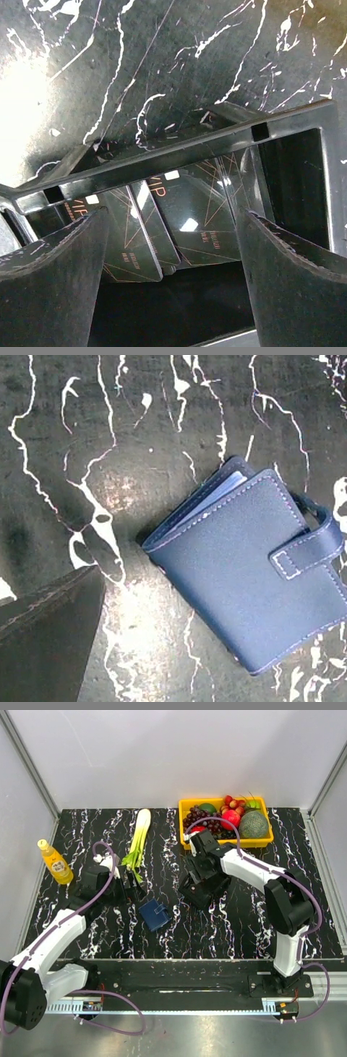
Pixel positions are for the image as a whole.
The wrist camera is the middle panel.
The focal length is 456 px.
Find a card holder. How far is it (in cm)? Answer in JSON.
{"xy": [253, 572], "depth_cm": 24.6}
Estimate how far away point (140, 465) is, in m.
0.24
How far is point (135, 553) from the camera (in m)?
0.24
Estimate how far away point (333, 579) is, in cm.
25.7
